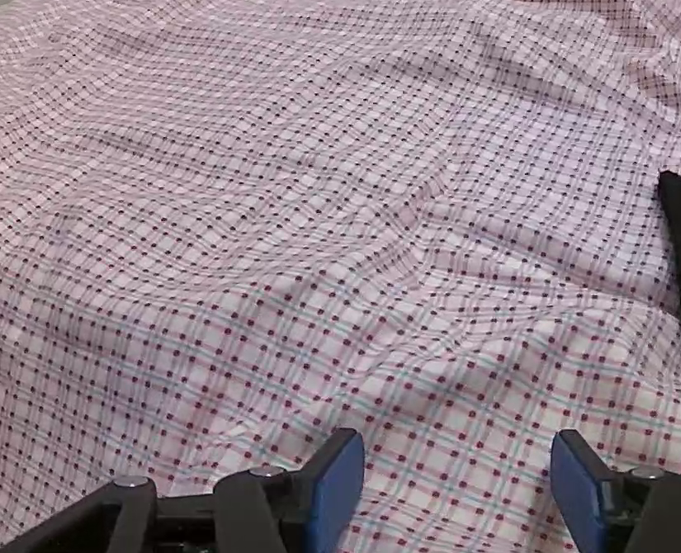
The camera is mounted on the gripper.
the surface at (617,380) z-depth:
17.1 centimetres
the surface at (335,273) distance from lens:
21.1 centimetres
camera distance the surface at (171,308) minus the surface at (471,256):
-3.6 centimetres
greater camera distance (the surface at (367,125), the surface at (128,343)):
The surface at (367,125)
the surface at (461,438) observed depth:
17.0 centimetres
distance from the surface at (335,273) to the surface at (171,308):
5.8 centimetres
